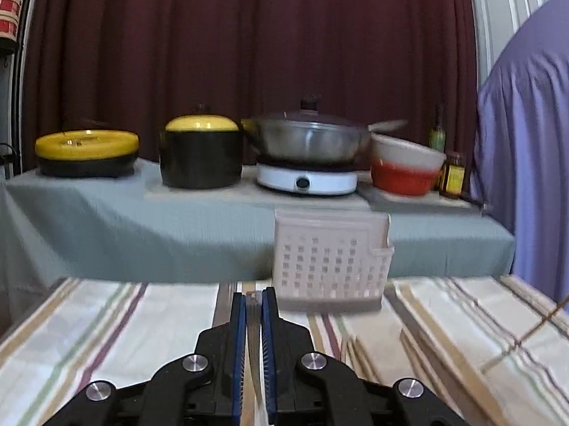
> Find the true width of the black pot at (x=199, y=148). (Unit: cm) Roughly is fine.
20 centimeters
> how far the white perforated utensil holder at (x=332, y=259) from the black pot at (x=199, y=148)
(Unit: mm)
409 millimeters
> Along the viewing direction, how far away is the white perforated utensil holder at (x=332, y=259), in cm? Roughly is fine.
44 centimeters
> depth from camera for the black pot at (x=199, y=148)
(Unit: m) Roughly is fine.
0.69 meters
